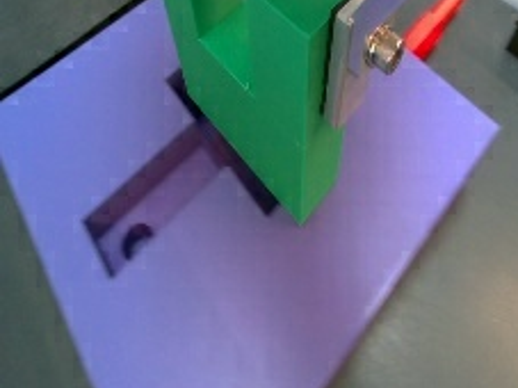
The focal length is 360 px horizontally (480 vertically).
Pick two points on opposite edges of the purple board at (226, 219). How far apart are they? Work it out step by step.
Actual size ~ 23.9 cm
Edges: (30, 85), (371, 318)
Apparent size = sqrt((371 - 30)**2 + (318 - 85)**2) = 413 px
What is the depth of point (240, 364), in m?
0.161
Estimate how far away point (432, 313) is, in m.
0.220
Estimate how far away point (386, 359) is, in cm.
20.9
